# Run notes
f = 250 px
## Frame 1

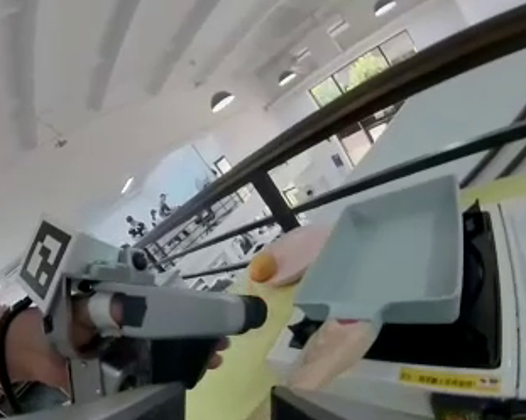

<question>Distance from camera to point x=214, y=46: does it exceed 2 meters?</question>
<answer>yes</answer>
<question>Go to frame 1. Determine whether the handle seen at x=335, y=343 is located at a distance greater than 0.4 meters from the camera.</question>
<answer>no</answer>
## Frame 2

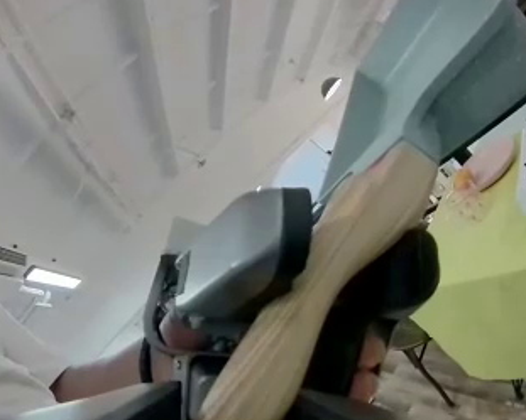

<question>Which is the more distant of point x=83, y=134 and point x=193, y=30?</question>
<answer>point x=193, y=30</answer>
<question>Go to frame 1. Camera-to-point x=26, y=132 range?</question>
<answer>roughly 2.97 meters</answer>
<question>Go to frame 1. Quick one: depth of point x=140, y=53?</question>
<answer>roughly 3.83 meters</answer>
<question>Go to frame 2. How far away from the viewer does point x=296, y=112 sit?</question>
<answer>roughly 6.12 meters</answer>
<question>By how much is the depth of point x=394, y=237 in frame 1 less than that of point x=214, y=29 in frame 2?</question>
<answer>3.26 meters</answer>
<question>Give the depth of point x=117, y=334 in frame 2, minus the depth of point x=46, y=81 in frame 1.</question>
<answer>1.40 meters</answer>
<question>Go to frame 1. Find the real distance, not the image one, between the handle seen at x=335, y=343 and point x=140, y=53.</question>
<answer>roughly 5.03 meters</answer>
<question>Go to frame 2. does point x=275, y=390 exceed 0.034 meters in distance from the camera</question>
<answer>yes</answer>
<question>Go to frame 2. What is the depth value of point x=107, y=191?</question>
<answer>roughly 3.24 meters</answer>
